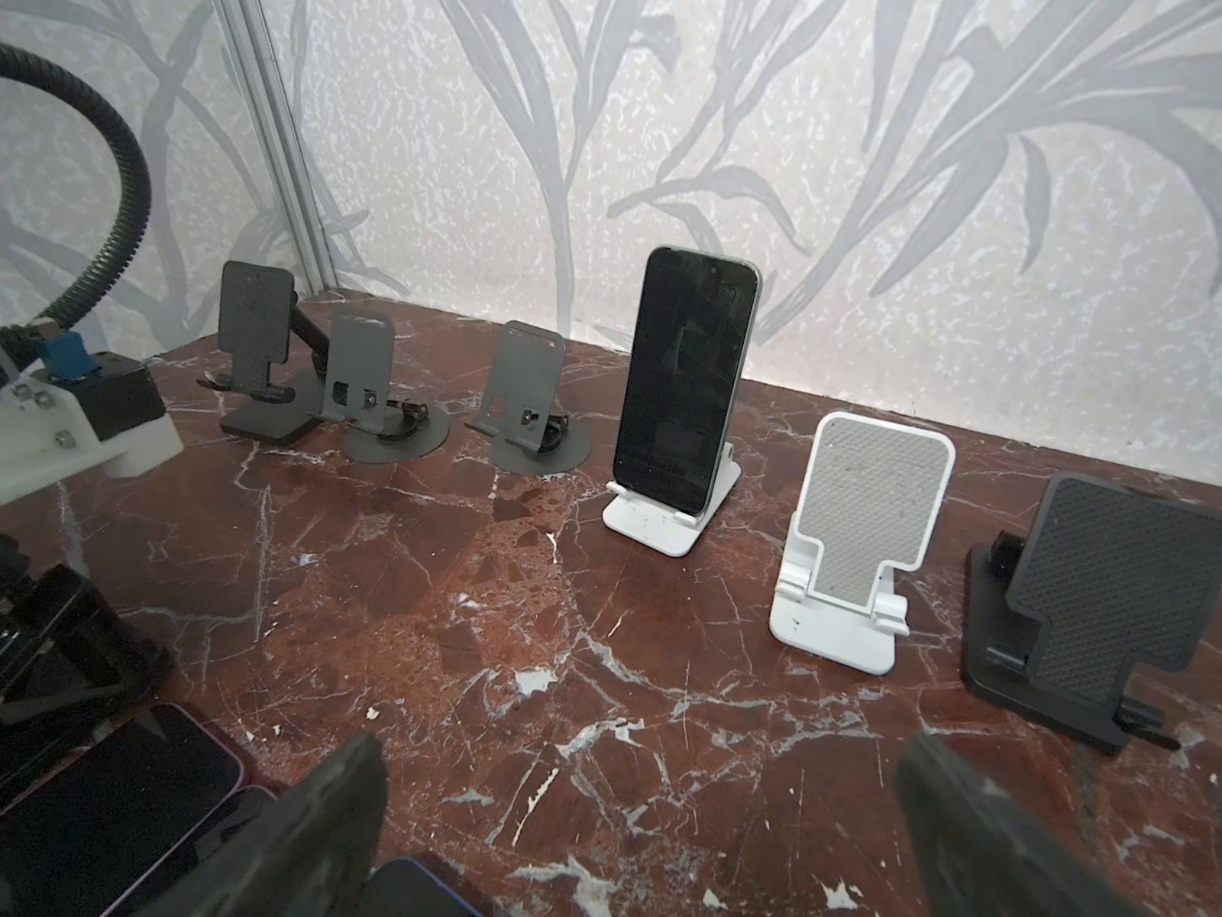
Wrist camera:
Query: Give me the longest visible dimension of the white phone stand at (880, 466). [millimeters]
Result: 122 mm
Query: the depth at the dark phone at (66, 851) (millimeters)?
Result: 202 mm
